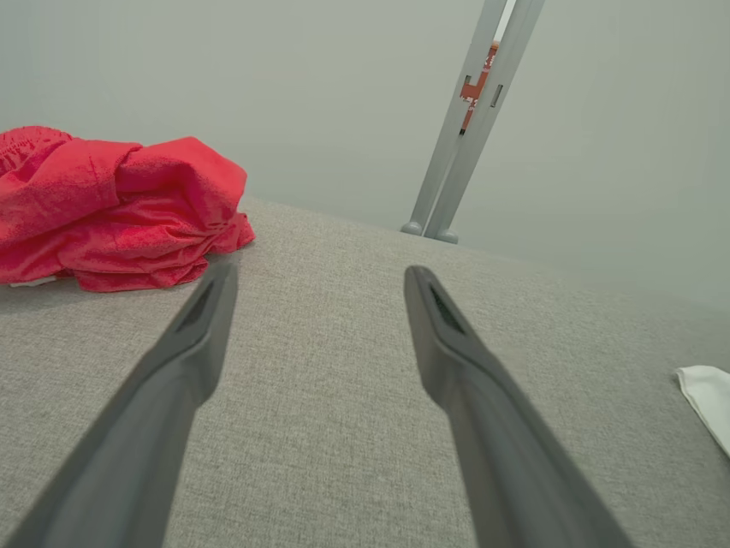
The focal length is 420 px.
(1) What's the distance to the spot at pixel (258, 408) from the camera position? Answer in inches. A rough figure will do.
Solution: 9 inches.
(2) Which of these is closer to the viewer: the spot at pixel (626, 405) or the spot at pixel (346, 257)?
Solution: The spot at pixel (626, 405).
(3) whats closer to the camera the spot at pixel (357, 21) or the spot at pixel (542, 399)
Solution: The spot at pixel (542, 399).
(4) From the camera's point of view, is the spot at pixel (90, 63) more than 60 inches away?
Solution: Nope.
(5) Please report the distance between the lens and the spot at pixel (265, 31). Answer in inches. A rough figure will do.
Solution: 24 inches.
